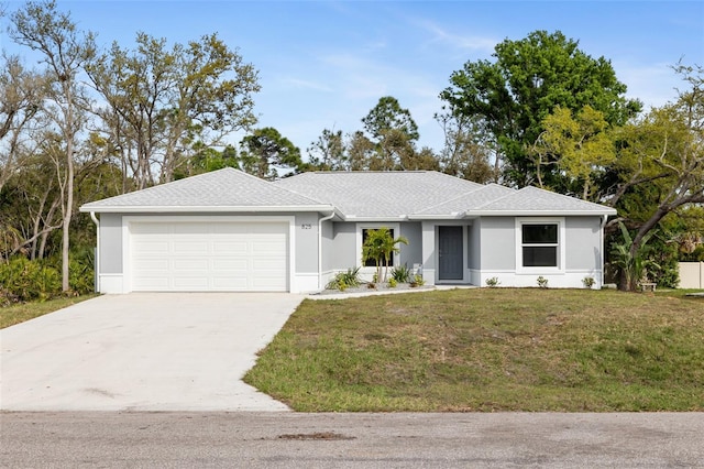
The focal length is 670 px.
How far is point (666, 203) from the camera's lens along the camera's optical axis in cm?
2481

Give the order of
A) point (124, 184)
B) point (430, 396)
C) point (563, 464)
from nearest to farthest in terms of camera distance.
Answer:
1. point (563, 464)
2. point (430, 396)
3. point (124, 184)

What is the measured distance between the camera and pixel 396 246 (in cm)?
2423

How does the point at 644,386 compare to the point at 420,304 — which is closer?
the point at 644,386

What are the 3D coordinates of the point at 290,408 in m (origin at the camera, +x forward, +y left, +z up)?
(8.52, 0.77, -2.21)

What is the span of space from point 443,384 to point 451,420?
277 cm

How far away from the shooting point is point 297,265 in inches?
777

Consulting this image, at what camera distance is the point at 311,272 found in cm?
1975

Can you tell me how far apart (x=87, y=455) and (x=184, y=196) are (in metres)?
14.9

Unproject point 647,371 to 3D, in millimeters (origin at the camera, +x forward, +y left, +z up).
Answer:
(11391, -5003, -2320)

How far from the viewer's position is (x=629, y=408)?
9.05m

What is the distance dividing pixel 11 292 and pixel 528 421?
16.9 metres

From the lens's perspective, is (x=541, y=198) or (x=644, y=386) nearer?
(x=644, y=386)

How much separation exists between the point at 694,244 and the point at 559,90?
11055 millimetres

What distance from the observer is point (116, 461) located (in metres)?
5.81

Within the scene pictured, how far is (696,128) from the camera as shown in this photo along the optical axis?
24703 mm

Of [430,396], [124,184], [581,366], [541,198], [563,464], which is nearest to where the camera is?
[563,464]

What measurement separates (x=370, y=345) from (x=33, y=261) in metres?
17.2

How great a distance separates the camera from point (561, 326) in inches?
535

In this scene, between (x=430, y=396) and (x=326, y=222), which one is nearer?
(x=430, y=396)

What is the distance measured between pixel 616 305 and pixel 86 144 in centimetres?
2701

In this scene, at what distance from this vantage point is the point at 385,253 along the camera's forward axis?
22312 millimetres

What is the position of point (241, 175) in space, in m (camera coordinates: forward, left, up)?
(22.22, 3.65, 1.94)
